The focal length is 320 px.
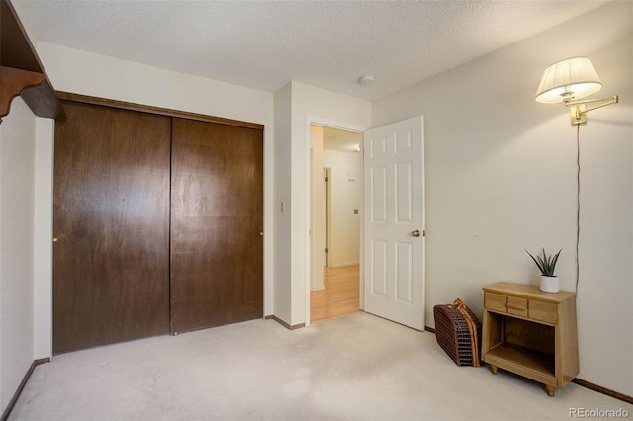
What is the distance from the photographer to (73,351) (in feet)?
8.37

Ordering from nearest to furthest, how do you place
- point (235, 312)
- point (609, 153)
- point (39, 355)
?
point (609, 153), point (39, 355), point (235, 312)

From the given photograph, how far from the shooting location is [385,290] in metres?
3.41

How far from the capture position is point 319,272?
4.82m

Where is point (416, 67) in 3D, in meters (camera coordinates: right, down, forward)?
(0.89, -1.27, 2.89)

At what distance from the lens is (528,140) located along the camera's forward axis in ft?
7.84

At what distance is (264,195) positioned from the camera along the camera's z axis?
3.44m

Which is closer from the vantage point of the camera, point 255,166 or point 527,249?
point 527,249

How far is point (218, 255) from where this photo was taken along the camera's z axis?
125 inches

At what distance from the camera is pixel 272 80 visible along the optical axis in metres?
3.16

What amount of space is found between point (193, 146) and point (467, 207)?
8.34 feet

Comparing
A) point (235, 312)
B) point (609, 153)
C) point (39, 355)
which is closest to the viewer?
point (609, 153)

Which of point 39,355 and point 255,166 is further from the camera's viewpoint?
point 255,166

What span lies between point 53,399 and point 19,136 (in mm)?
1615

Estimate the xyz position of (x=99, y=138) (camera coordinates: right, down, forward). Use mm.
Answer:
(-1780, -588, 2656)

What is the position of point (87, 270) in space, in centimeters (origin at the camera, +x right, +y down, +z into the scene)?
(-184, 48, 261)

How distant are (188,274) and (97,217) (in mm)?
882

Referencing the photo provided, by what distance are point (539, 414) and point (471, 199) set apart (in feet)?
5.16

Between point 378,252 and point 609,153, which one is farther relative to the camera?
point 378,252

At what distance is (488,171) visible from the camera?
2.65m

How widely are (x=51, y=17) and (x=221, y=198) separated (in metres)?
1.76

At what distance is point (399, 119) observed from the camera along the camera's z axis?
3.42 m

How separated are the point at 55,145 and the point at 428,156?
10.4ft
